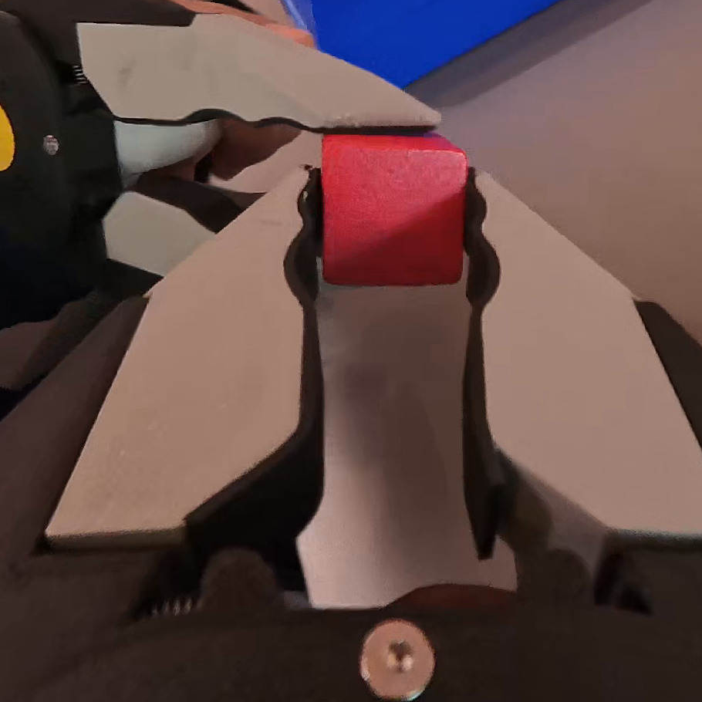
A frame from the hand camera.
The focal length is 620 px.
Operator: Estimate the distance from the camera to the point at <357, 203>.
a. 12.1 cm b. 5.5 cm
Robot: a
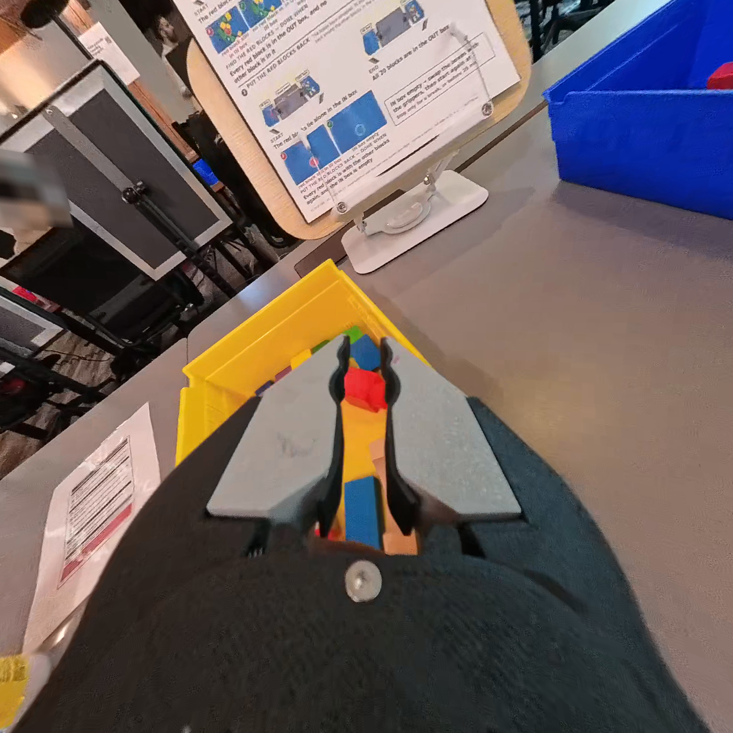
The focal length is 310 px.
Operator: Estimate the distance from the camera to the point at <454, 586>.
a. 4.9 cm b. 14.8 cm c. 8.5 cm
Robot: a
